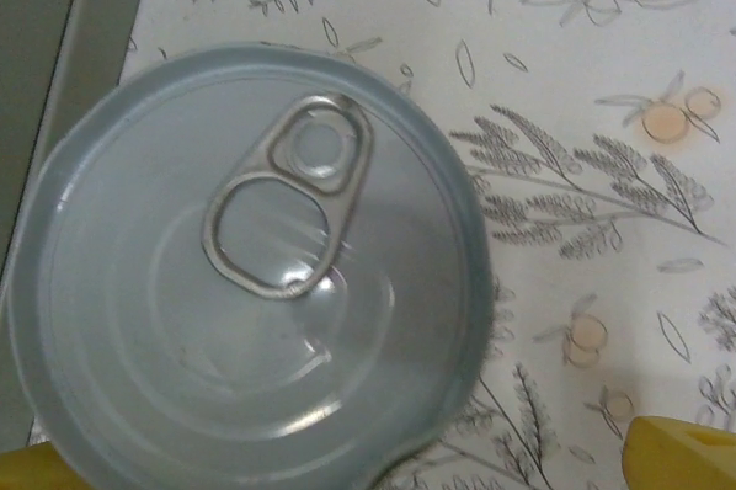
<question>the move, not forward, that aims the claw at the can (cm)? Answer in a sentence.</question>
<answer>Correction is 2.1cm to the left and 3.6cm up.</answer>
